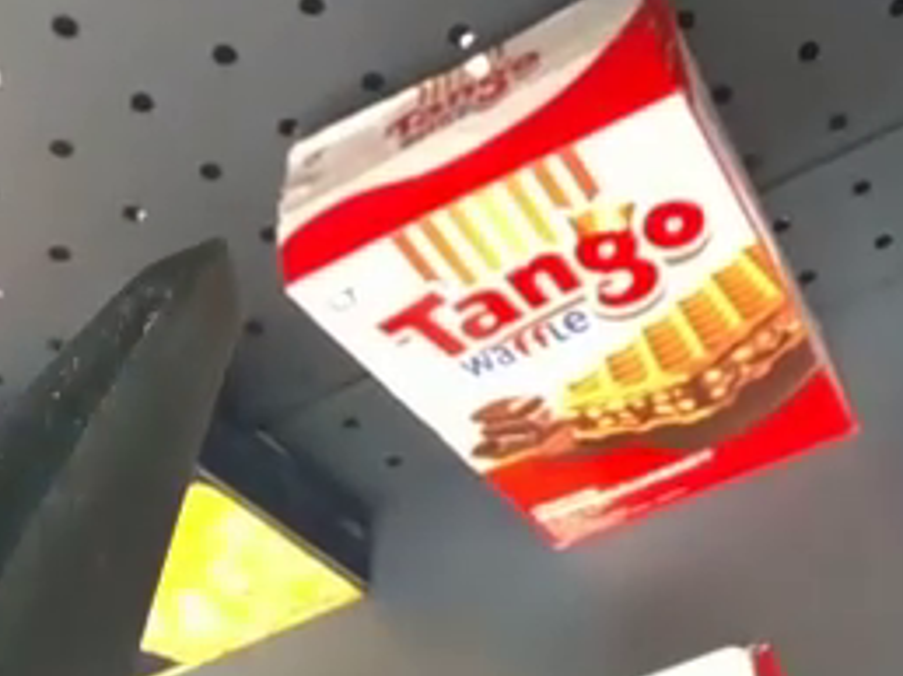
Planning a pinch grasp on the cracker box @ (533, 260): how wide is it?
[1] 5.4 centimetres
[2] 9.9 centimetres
2
